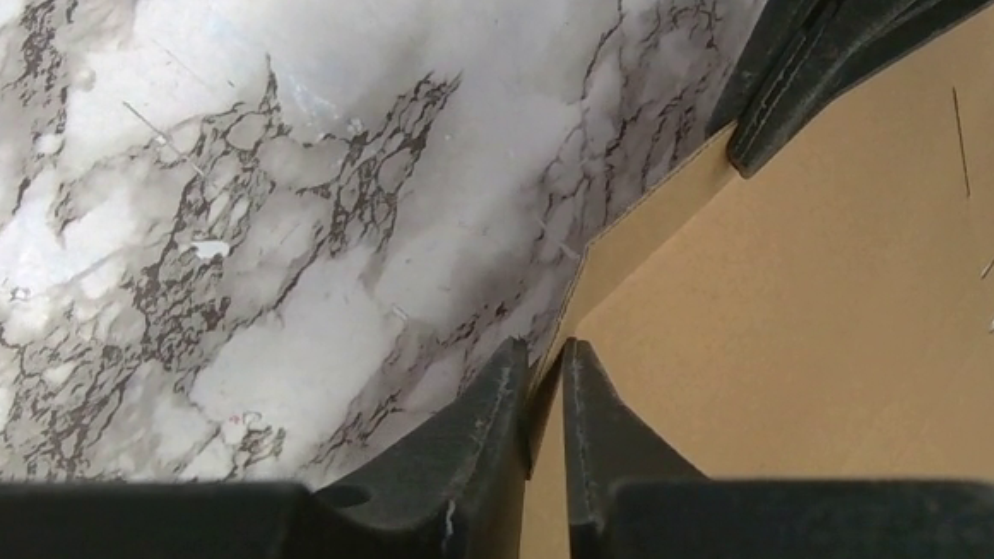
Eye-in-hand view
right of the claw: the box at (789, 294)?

Yes.

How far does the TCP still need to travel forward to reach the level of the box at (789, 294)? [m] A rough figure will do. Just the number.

0.06

